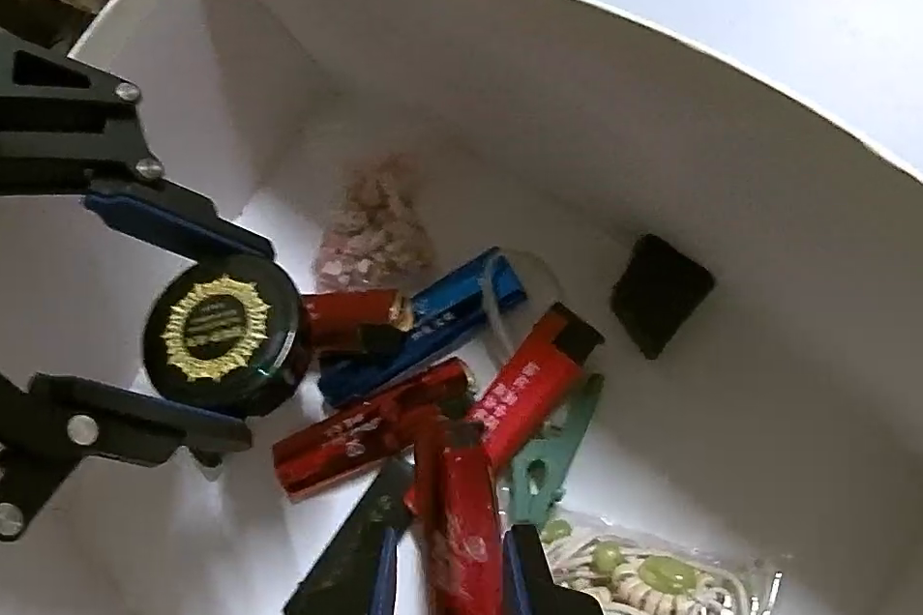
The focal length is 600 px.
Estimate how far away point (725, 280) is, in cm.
16.0
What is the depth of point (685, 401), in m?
0.176
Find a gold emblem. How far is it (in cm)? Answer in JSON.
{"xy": [216, 325], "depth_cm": 15.0}
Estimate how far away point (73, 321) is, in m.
0.213
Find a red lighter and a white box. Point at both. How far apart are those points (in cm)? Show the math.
Red lighter: at (377, 425), depth ≈ 20.1 cm
White box: at (882, 403), depth ≈ 13.9 cm
Gap in the image plane ≈ 14.9 cm
Depth gap = 20.1 − 13.9 = 6.2 cm
Total distance = √(gap in the image plane² + depth gap²) = √(14.9² + 6.2²) = 16.1 cm
